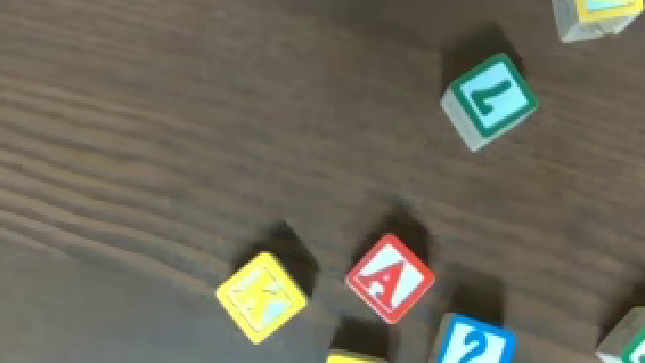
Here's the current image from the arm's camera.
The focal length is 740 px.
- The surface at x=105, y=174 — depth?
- about 363 mm
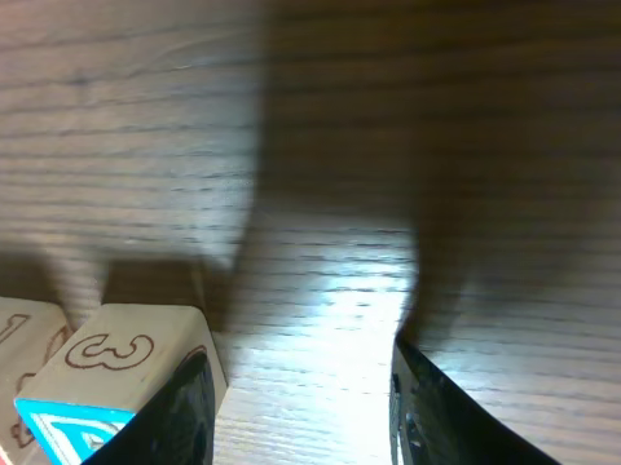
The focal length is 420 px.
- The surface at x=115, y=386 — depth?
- about 81 mm
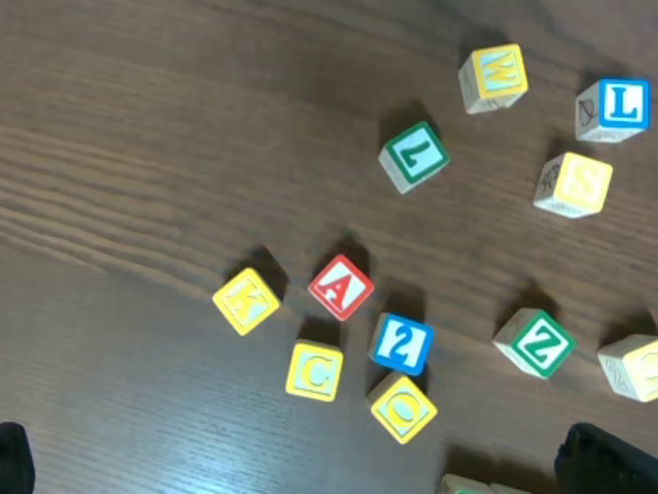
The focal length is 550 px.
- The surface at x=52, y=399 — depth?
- about 341 mm
